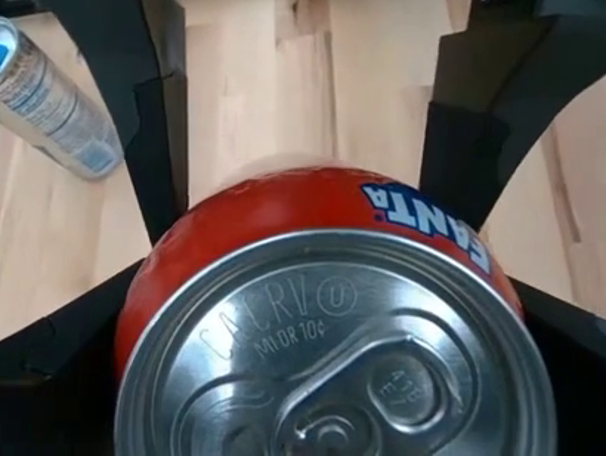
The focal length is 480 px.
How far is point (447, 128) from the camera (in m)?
0.119
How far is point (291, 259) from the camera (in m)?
0.065
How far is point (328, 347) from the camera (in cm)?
6.4
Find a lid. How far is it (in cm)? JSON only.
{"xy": [334, 345], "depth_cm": 6.4}
